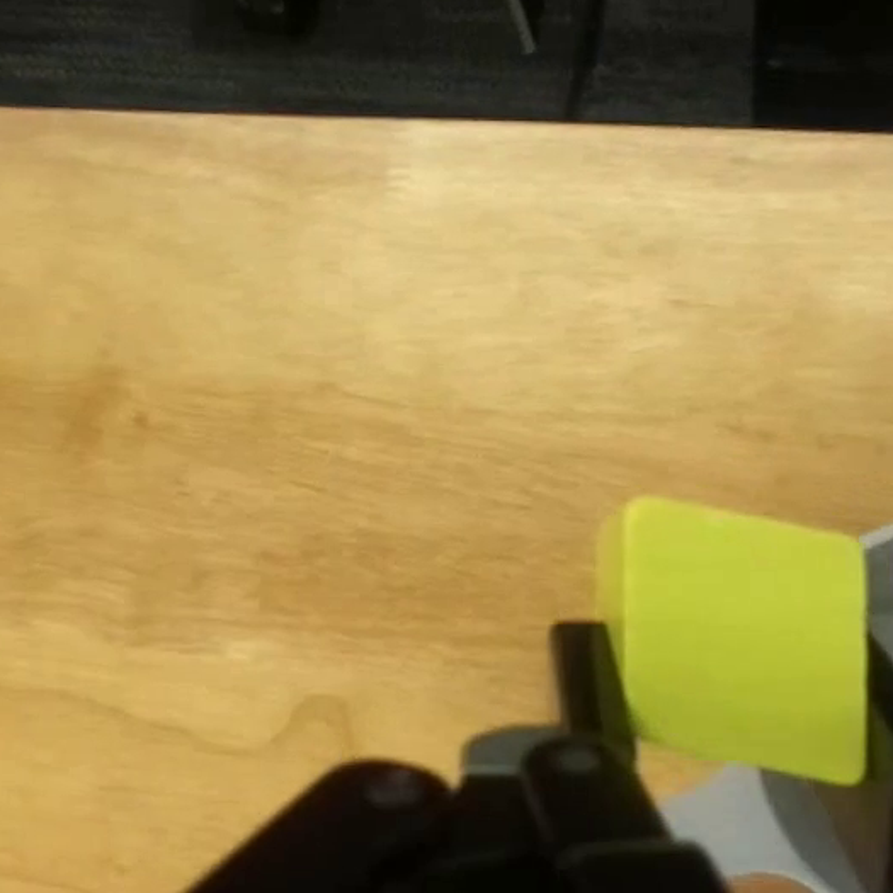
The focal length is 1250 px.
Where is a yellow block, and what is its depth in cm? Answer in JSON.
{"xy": [730, 587], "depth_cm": 16.1}
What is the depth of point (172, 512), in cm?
33.6
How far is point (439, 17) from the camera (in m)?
1.12
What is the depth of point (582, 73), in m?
1.09
